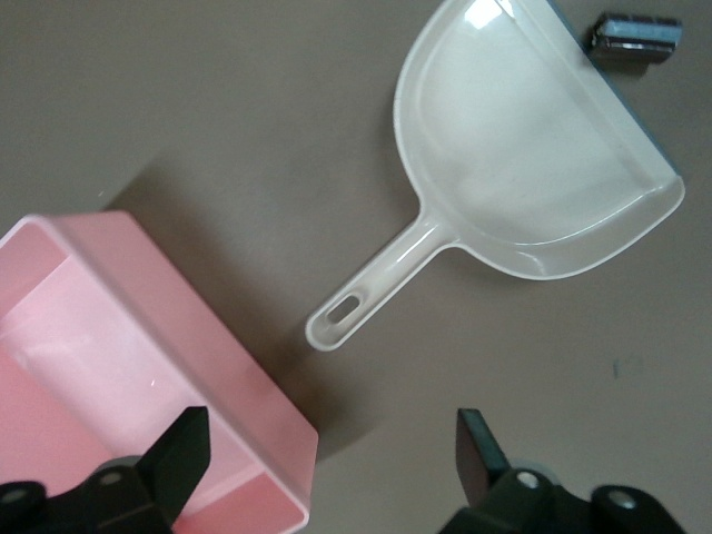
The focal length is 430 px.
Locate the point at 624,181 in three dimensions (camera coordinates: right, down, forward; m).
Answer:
(0.211, -0.072, 0.340)

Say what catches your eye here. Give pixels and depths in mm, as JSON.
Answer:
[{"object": "beige dustpan", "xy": [524, 144], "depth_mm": 340}, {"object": "pink bin", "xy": [210, 334], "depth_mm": 388}, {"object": "dark ribbed block", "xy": [634, 38], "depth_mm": 299}]

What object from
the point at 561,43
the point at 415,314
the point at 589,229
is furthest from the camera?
the point at 415,314

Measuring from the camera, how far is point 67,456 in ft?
1.470

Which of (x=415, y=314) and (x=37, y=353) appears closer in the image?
(x=415, y=314)

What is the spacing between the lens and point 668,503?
432 millimetres

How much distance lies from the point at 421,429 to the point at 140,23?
0.445 metres

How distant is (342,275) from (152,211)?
0.184 metres

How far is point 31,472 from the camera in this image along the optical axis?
41.7cm

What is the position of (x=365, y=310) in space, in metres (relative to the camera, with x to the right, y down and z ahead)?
(0.005, 0.034, 0.374)

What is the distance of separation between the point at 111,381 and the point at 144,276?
170 millimetres

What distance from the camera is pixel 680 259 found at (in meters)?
0.364

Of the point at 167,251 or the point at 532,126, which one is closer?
the point at 532,126

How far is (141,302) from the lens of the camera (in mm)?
335

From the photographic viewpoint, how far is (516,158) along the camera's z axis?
344 millimetres

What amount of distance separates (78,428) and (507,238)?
1.615 ft

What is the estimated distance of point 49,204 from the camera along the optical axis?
15.87 inches

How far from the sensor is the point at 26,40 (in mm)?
363
